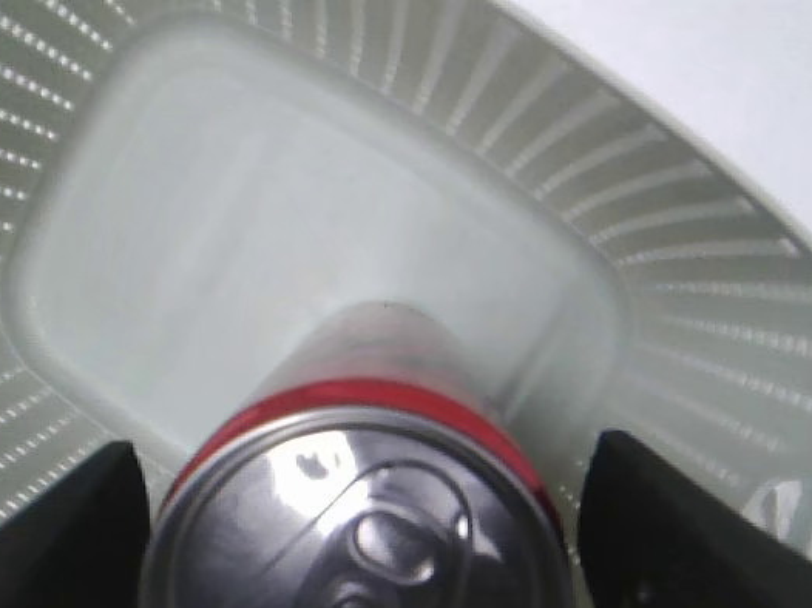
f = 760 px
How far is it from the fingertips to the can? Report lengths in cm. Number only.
3.3

